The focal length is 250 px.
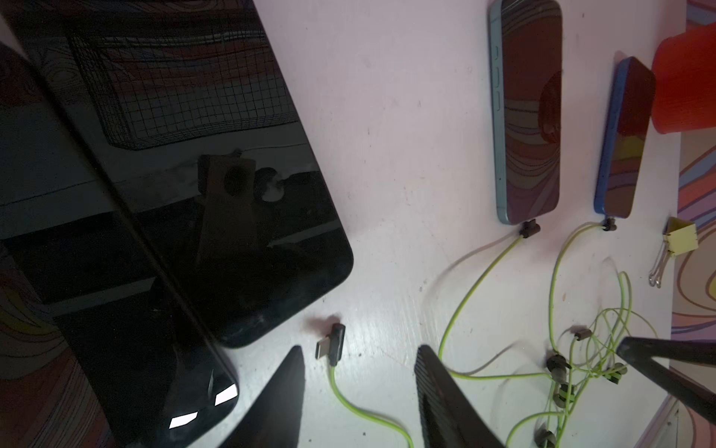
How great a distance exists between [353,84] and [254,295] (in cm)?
10.8

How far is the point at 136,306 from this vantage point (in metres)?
0.093

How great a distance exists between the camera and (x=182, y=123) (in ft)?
0.309

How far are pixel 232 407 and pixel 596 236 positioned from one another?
35.3 cm

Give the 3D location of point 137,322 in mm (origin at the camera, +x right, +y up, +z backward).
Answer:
(-83, -36, -93)

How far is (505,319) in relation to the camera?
0.208 metres

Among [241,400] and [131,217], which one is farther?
[241,400]

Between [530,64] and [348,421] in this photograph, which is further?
[530,64]

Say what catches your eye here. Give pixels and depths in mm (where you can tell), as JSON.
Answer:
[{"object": "yellow-green earphone cable", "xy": [345, 403]}, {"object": "loose dark plug", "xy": [331, 345], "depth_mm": 132}, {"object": "yellow binder clip", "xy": [678, 243]}]

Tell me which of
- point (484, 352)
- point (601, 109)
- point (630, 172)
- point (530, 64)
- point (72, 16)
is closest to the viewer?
point (72, 16)

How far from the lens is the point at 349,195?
0.442ft

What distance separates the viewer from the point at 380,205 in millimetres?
144

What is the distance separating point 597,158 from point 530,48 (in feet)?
0.501

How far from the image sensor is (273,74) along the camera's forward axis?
107mm

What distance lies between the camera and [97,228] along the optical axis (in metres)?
0.086

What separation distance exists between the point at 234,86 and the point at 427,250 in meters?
0.132

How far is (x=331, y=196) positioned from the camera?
130mm

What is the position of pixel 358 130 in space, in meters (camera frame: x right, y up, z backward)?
(0.000, 0.045, -0.133)
